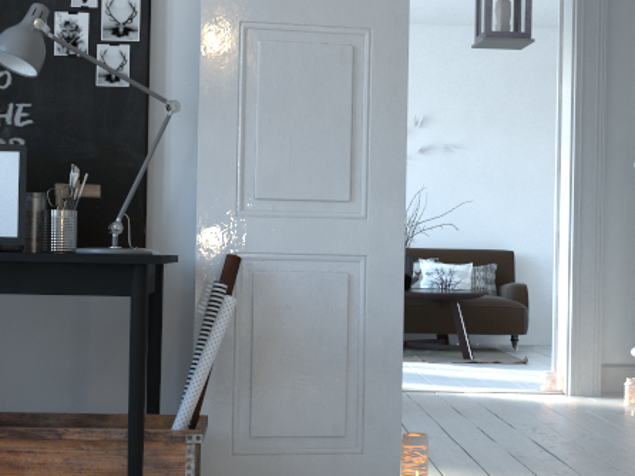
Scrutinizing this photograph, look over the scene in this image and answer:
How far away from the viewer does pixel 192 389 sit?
3620 mm

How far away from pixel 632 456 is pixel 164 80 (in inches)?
93.8

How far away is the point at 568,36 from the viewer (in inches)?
286

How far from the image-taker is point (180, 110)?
4.06 metres

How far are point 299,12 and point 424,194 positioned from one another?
727 cm

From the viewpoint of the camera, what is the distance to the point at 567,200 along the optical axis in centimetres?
721

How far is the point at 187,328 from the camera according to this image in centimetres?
406

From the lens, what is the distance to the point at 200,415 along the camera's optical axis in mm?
3763

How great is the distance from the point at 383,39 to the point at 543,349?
276 inches

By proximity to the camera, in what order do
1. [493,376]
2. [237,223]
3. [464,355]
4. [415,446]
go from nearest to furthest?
[237,223] → [415,446] → [493,376] → [464,355]

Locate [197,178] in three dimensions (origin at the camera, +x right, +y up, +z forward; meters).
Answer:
(-0.37, 0.18, 3.89)

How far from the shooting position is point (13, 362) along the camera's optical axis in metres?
4.03

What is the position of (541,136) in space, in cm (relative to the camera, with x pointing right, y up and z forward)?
(198, 90, 1120)

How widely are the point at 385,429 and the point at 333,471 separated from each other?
0.21m

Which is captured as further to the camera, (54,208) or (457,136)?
(457,136)

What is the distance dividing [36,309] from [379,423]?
1.15 meters

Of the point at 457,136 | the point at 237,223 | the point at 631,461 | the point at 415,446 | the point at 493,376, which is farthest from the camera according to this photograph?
the point at 457,136

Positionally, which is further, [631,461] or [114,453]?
[631,461]

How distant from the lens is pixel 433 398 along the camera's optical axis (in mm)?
6847

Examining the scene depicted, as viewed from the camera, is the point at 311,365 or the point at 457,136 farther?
the point at 457,136

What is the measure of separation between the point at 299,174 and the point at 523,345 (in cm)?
745

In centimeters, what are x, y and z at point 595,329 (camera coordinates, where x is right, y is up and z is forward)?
(157, -52, 712)

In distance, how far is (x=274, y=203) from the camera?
12.9 feet
